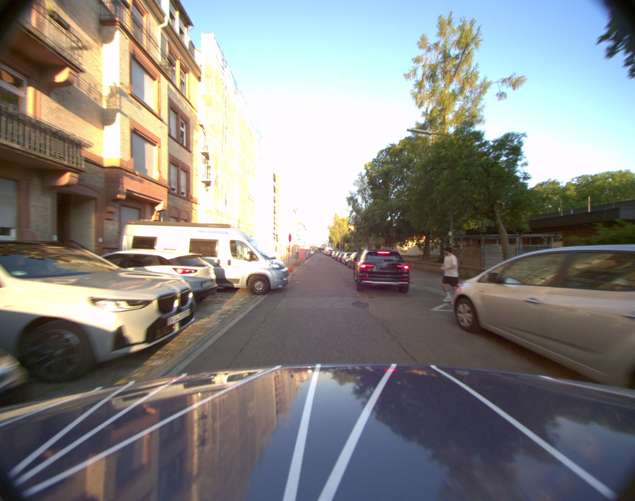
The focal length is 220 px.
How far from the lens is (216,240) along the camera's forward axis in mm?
7802

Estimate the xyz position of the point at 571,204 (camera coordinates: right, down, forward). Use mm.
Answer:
(49572, -9507, 43701)

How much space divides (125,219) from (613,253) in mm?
17593

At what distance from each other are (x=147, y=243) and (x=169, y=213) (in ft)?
21.7

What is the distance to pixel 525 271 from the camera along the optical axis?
3122 millimetres

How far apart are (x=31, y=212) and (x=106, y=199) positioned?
95.7 inches

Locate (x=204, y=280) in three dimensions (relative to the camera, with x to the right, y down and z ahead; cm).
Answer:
(-298, 71, 584)

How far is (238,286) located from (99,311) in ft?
16.6

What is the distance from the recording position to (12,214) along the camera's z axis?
6633mm

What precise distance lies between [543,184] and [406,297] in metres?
106

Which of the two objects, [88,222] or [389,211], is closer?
[88,222]

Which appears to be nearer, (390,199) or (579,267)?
(579,267)

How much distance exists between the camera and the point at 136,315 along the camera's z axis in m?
2.90

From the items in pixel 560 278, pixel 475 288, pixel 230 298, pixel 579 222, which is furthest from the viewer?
pixel 579 222

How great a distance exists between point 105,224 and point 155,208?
268 centimetres

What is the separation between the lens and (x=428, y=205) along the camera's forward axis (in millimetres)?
12985

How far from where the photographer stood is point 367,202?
130ft

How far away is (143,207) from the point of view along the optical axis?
11.4 meters

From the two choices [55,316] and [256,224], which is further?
[256,224]

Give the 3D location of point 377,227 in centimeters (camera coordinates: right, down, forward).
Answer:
(614, -269, 2312)

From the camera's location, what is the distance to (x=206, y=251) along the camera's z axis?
8433 mm

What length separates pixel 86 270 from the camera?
13.1ft

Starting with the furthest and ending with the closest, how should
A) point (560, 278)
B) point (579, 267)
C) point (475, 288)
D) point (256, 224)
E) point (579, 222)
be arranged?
point (256, 224), point (579, 222), point (475, 288), point (560, 278), point (579, 267)
